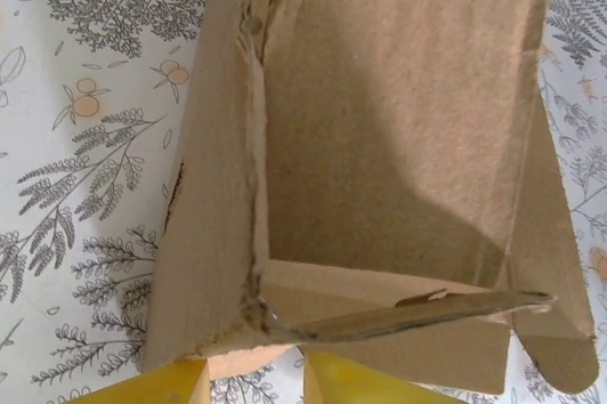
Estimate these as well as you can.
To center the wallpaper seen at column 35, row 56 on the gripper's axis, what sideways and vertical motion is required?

It's 0.099 meters left and 0.049 meters up.

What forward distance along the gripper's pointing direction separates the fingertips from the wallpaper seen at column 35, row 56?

Estimated 0.142 meters.

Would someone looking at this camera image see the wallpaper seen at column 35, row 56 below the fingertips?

No.

